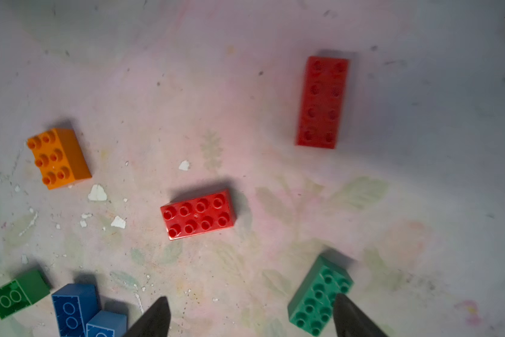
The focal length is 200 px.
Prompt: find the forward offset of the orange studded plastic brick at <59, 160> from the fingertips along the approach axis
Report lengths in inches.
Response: 4.7 in

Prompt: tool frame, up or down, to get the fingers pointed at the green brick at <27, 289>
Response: Down

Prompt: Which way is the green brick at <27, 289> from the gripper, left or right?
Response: Left

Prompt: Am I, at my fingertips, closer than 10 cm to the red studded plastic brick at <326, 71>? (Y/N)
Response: N

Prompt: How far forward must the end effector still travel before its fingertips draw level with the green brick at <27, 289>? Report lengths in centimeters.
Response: 8.6 cm

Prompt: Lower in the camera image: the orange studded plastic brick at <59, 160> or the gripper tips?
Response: The gripper tips

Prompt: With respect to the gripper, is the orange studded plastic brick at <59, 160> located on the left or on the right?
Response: Left

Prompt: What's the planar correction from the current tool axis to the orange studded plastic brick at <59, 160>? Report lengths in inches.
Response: 7.0 in left, 0.9 in up

